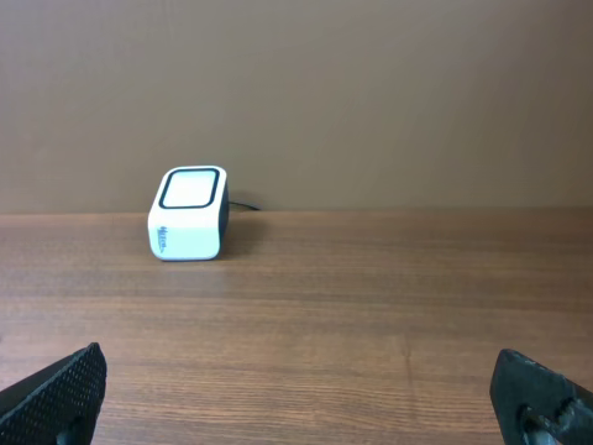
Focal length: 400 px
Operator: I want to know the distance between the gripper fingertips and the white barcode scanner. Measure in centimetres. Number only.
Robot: 42.4
